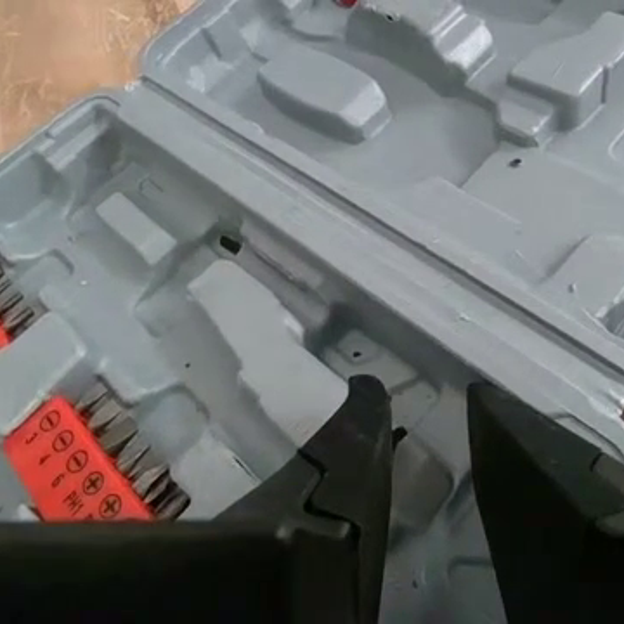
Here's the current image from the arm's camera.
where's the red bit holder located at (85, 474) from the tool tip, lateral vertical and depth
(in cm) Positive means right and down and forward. [-7.9, 2.4, 1.1]
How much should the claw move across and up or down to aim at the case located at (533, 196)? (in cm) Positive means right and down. [2.7, -3.3]
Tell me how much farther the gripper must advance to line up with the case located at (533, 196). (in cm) 4.9
